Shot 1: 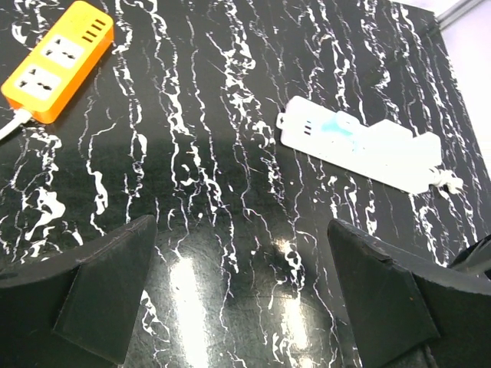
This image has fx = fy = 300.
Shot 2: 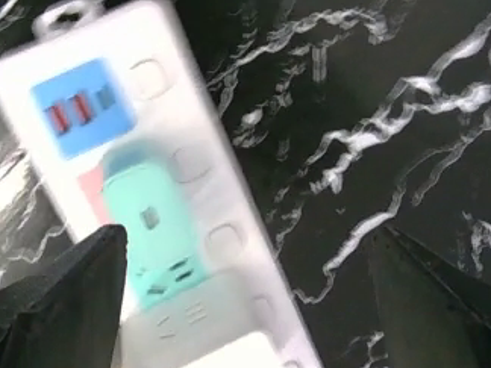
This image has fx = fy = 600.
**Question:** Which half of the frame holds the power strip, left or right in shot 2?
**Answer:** Left

